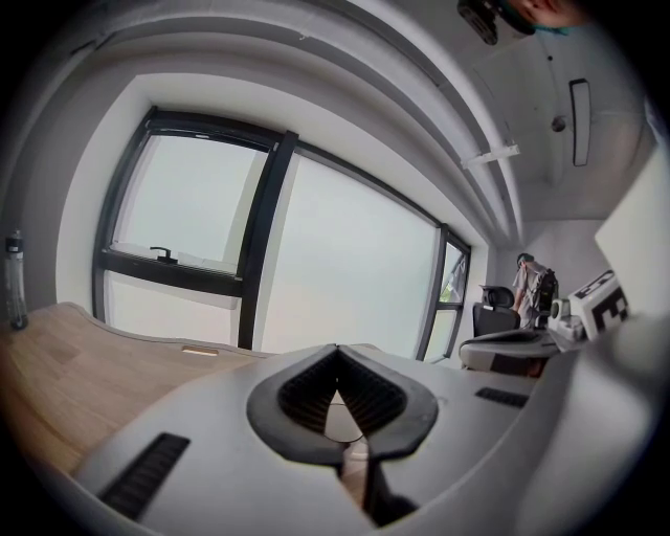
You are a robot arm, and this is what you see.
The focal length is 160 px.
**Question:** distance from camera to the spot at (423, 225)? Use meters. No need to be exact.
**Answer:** 1.43

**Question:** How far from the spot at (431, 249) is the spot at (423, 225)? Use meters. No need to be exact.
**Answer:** 0.28

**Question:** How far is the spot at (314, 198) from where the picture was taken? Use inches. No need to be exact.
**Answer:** 37

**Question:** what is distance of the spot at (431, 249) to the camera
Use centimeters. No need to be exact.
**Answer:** 151

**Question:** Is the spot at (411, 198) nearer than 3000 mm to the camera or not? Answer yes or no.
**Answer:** yes

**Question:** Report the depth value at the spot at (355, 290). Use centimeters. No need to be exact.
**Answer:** 110

